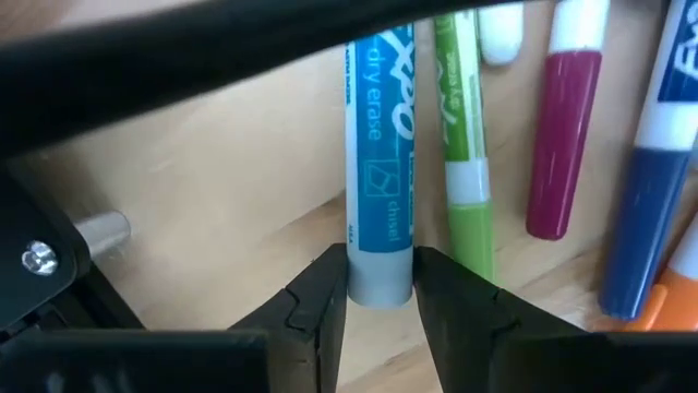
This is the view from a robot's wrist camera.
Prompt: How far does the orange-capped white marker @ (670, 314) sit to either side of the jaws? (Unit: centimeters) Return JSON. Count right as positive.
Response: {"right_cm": 7.4}

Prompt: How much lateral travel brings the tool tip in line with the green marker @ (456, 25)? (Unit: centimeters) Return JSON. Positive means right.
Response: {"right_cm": 1.5}

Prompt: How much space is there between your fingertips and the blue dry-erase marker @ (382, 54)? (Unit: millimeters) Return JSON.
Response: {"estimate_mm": 60}

